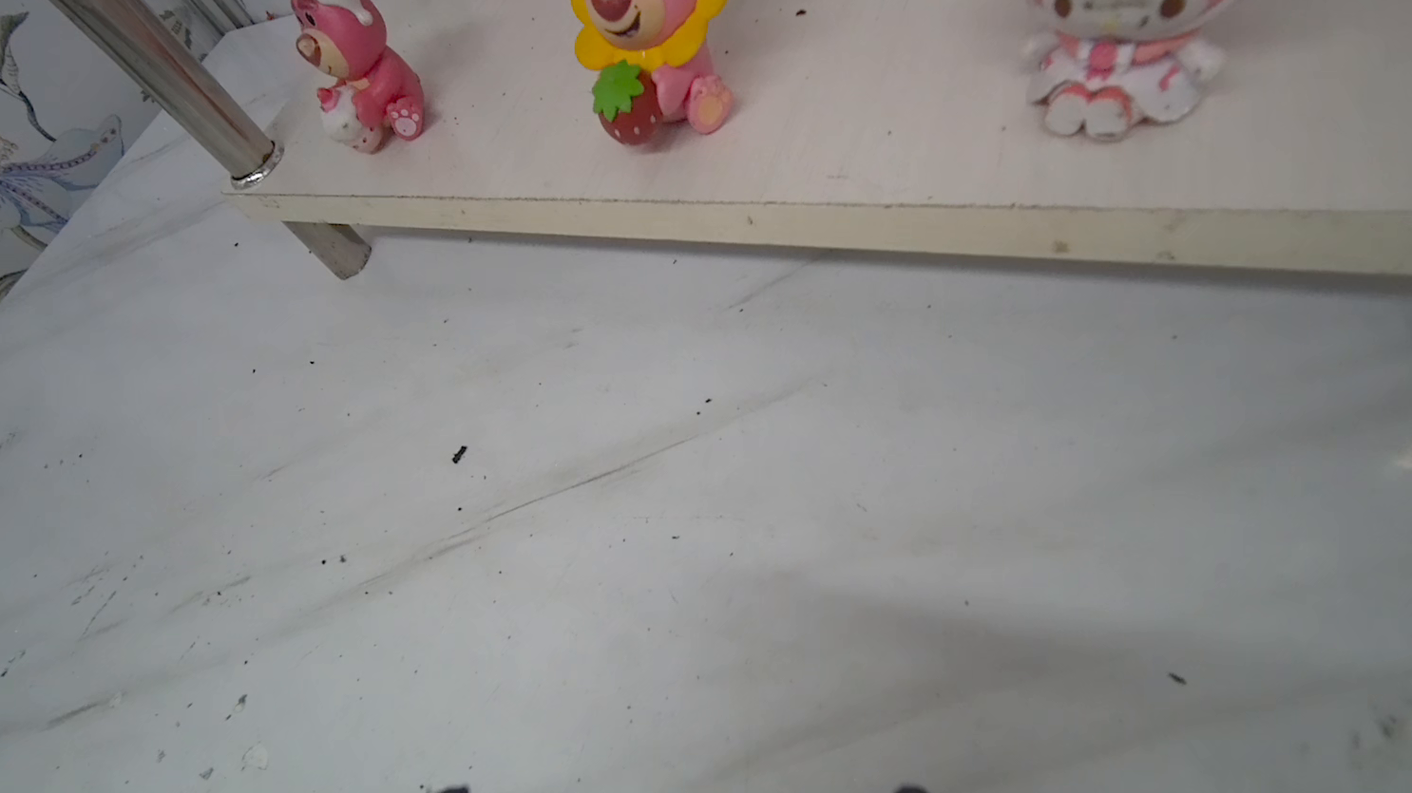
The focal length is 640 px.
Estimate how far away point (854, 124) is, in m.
0.19
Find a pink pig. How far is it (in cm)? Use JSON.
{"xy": [372, 103], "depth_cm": 26.4}
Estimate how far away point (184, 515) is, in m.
0.32
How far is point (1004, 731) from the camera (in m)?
0.16
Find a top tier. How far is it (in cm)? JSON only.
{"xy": [1398, 135], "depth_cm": 13.0}
